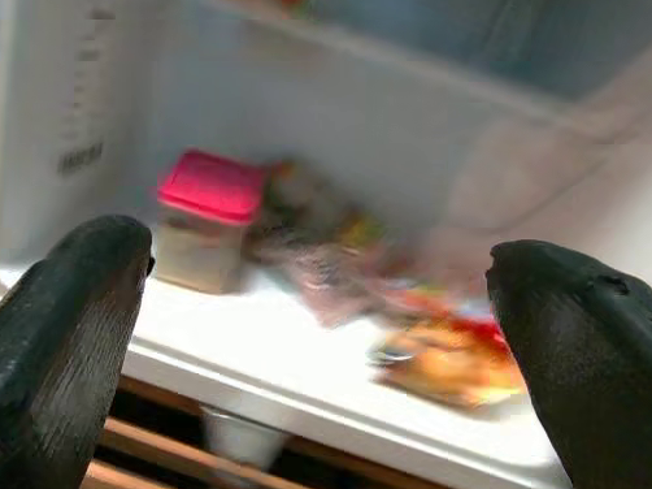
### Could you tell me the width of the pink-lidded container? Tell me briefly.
Maybe 5.6 cm.

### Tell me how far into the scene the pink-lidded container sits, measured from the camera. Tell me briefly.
Around 34.9 cm.

